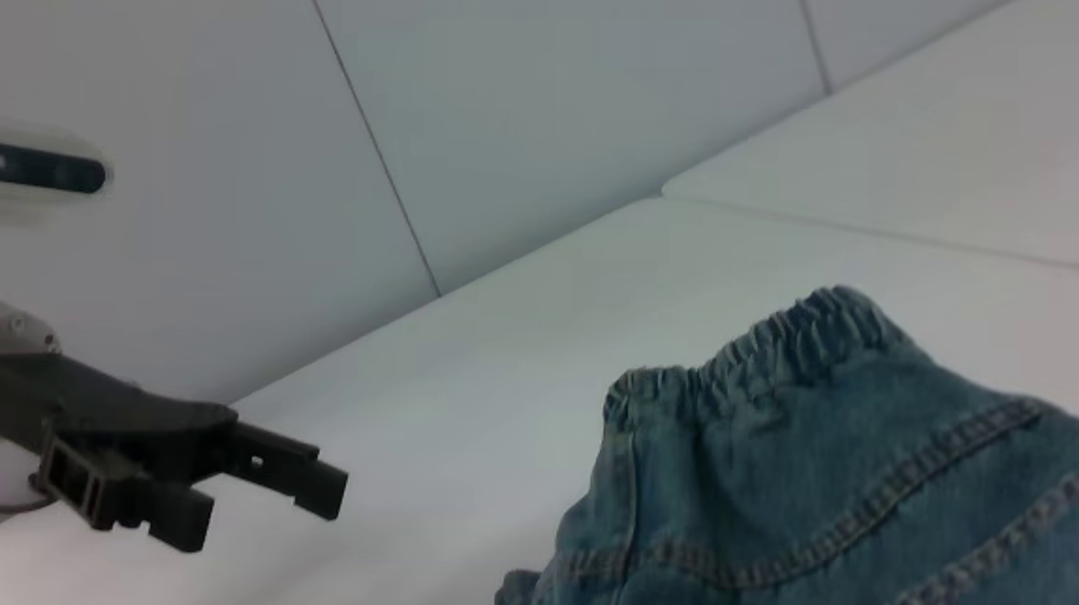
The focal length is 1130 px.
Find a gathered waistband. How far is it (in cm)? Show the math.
Position in the image: (792, 350)
Endpoints: (603, 419), (881, 312)
Span in the image = √((881 - 603)² + (419 - 312)²) = 298 px
Actual span ≈ 10.6 cm
Distance = focal length × actual span / span in the image = 1130 × 10.6 / 298 = 40.2 cm
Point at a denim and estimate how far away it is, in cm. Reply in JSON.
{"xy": [813, 506], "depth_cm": 37.2}
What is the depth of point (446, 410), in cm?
67.7
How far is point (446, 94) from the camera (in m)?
0.88
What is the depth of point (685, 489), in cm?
38.5
